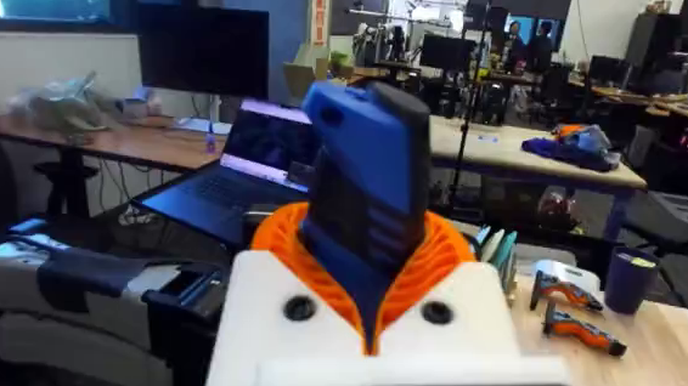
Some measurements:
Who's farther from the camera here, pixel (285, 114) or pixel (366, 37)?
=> pixel (366, 37)
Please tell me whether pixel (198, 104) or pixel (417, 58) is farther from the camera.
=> pixel (417, 58)
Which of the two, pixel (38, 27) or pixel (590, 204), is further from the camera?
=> pixel (590, 204)
